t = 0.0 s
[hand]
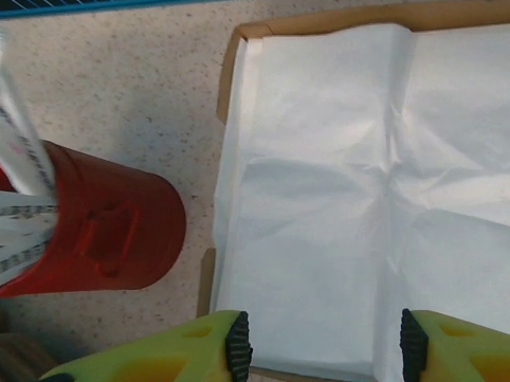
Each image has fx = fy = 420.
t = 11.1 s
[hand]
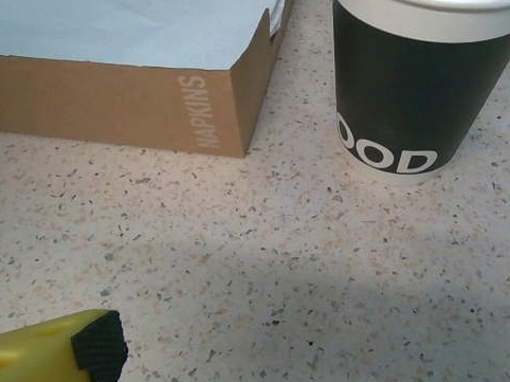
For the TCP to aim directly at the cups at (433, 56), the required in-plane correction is four centimetres right and five centimetres up.
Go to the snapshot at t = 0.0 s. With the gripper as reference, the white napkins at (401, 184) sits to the right.
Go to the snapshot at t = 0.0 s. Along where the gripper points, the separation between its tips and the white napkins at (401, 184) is fourteen centimetres.
